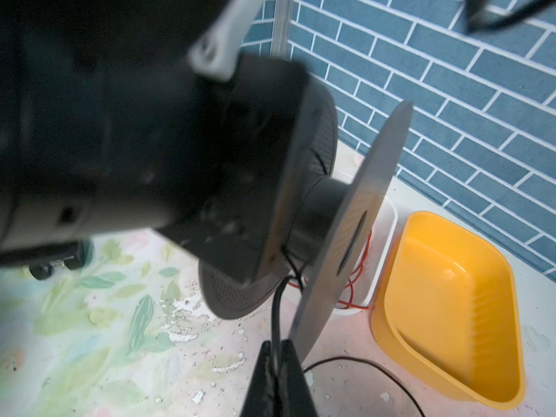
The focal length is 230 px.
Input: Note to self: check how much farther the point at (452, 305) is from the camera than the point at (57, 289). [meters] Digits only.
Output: 0.080
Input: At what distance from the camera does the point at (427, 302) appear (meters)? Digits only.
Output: 0.372
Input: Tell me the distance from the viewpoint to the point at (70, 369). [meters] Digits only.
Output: 0.249
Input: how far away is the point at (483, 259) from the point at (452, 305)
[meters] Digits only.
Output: 0.091
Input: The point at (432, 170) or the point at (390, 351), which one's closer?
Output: point at (390, 351)
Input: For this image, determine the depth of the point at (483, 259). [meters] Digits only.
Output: 0.390
